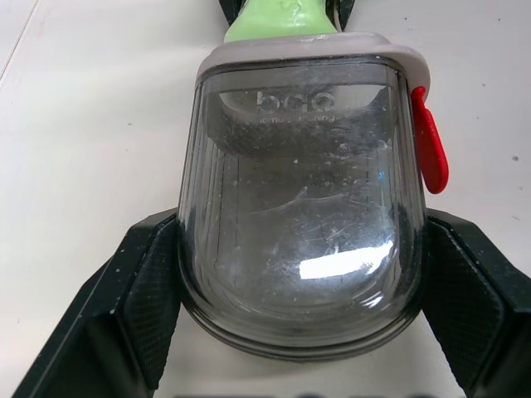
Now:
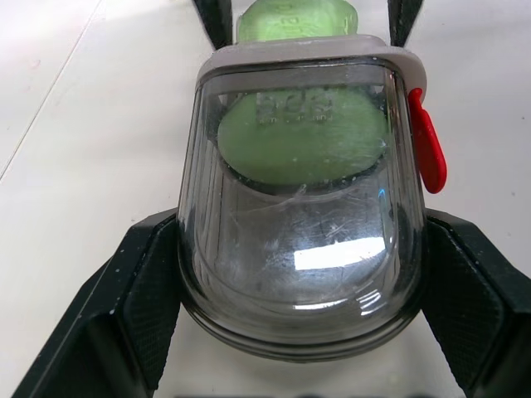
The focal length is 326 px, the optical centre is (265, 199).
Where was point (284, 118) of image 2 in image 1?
moved
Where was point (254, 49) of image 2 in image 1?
moved
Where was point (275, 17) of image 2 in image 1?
out of view
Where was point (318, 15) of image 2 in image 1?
out of view
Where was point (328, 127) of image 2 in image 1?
moved
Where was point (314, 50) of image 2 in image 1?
moved
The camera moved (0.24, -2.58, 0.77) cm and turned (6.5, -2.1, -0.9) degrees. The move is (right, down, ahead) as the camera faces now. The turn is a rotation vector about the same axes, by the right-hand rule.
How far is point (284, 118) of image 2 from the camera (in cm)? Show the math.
Match in image 1: it moved, so can't triangulate
Depth by eye: about 8.7 cm
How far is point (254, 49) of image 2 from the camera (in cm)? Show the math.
Match in image 1: it moved, so can't triangulate
Depth by eye: about 9.2 cm
